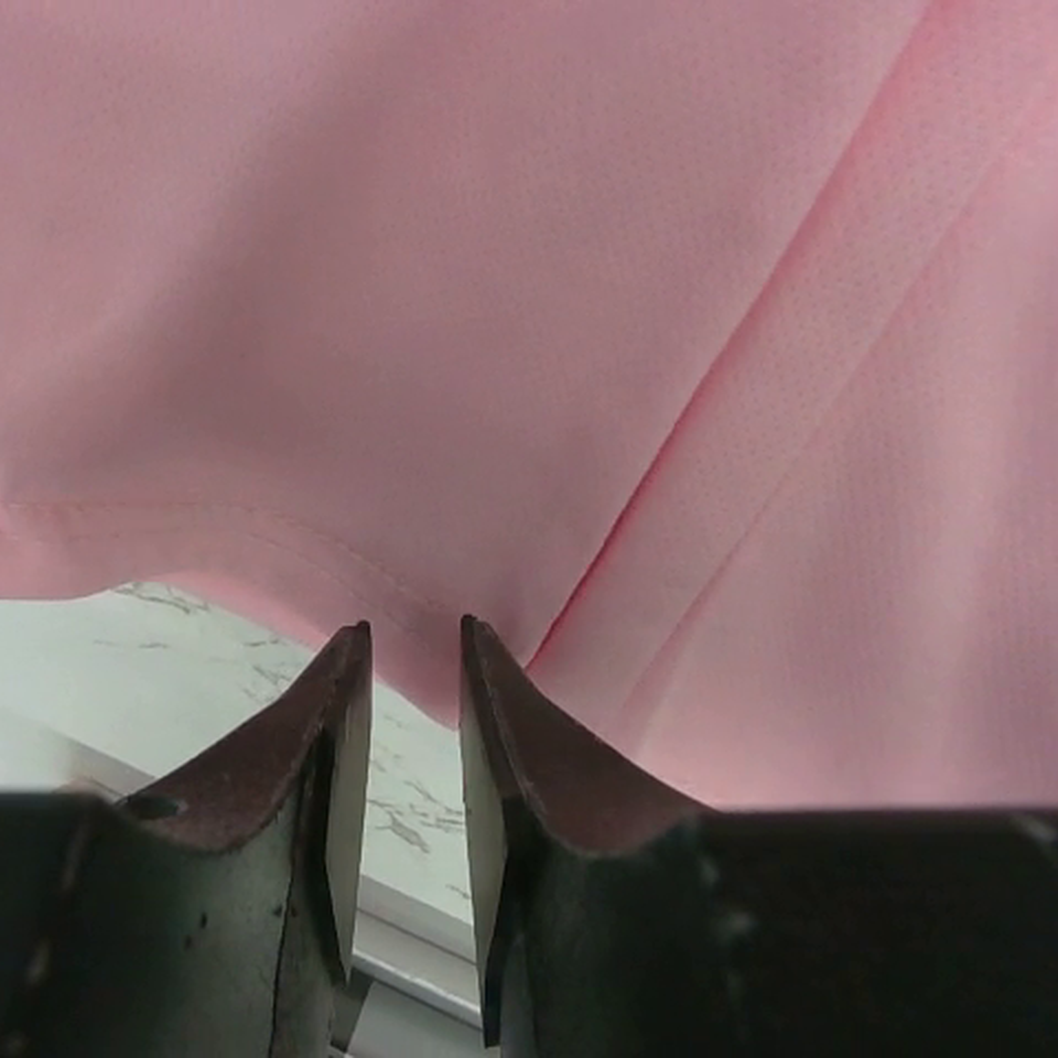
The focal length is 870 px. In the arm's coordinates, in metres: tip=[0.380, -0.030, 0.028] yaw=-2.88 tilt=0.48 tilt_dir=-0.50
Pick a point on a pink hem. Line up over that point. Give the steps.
Pink hem: pixel (234, 554)
Where the gripper would land: (432, 607)
Offset right in the image ≈ -0.037 m
Offset up in the image ≈ 0.007 m
Image right, in the arm's axes = (cos(yaw), sin(yaw)) = (cos(-2.88), sin(-2.88)) = (-0.966, -0.259)
Image up, in the arm's axes = (-sin(yaw), cos(yaw)) = (0.259, -0.966)
Move = offset right × image right + offset up × image up = -0.037 × (-0.966, -0.259) + 0.007 × (0.259, -0.966) = (0.038, 0.003) m
New position = tip + move = (0.380, -0.030) + (0.038, 0.003) = (0.418, -0.027) m
Length of the move = √(0.038² + 0.003²) = 0.038 m
Lined up to begin with (within 0.02 m)? 0.038 ≥ 0.02, so no
